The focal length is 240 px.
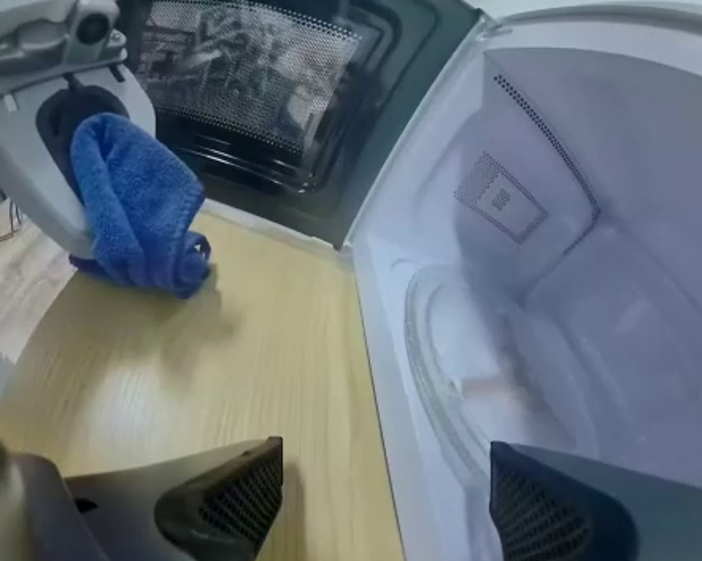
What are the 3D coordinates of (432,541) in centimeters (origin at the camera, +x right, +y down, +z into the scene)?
(3.3, 10.9, 6.2)

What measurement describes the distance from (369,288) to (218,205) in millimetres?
177

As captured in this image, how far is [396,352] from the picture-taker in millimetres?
132

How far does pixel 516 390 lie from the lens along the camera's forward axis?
0.145 meters

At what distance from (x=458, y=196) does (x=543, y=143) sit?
0.098 m

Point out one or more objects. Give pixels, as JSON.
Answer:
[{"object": "open door", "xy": [269, 94]}]

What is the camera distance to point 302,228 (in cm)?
23.7

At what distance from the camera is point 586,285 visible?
0.750ft

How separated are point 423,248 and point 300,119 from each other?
0.163m

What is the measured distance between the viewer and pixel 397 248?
0.740 feet

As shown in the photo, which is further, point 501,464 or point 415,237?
point 415,237

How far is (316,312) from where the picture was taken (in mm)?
195

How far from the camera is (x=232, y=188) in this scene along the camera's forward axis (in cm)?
21.9

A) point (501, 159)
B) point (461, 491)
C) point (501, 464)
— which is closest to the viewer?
point (501, 464)

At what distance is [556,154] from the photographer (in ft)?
0.575

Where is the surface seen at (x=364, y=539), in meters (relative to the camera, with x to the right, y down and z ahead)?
(0.003, 0.133, 0.081)

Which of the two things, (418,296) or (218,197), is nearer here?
(418,296)

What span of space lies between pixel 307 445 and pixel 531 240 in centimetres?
33.8
